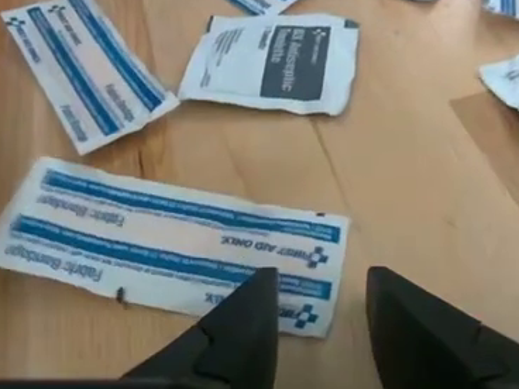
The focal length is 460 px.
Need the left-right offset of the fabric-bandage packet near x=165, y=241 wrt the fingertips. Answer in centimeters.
4.2 cm to the left.

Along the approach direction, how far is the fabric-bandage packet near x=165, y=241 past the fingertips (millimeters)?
18 mm.

